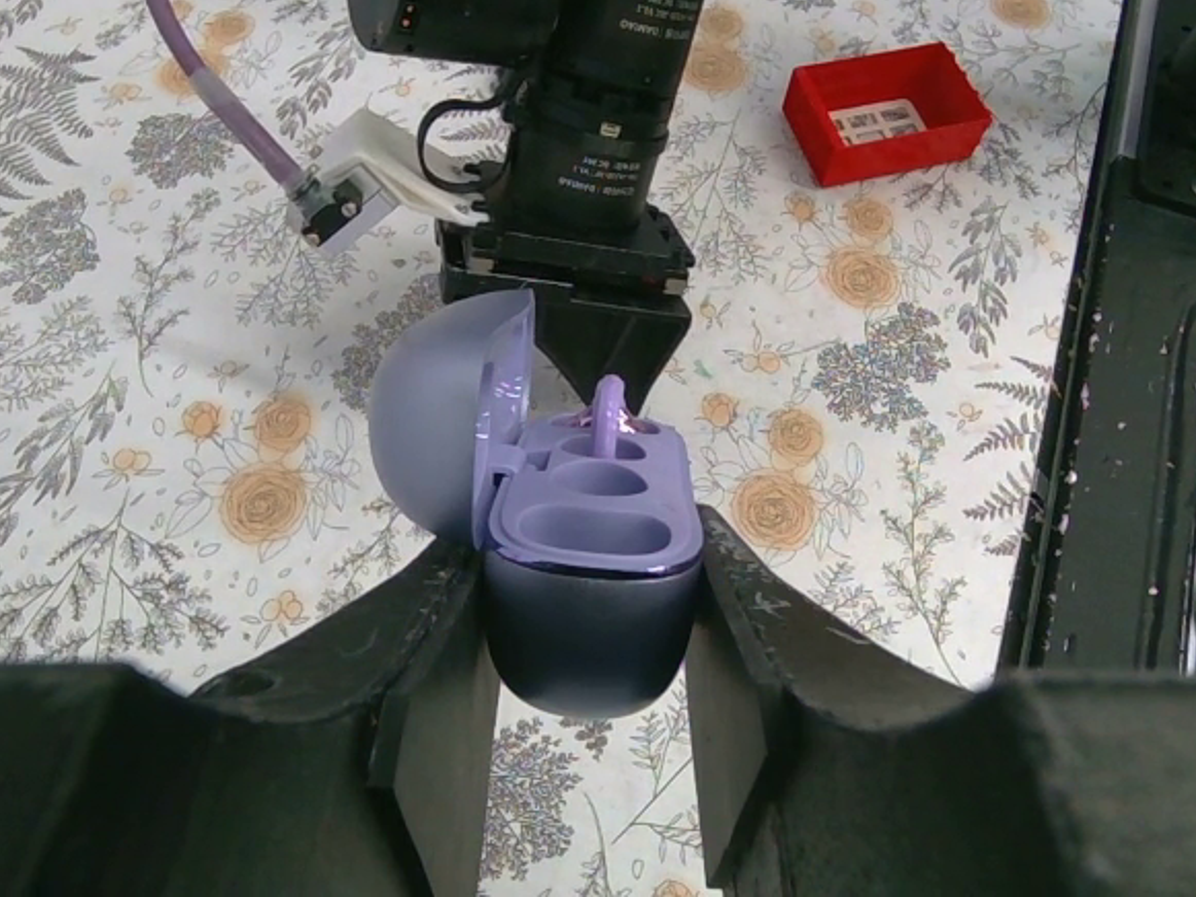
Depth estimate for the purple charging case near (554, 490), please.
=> 11.4 cm
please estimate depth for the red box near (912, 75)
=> 52.9 cm
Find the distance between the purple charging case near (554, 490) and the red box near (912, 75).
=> 50.4 cm
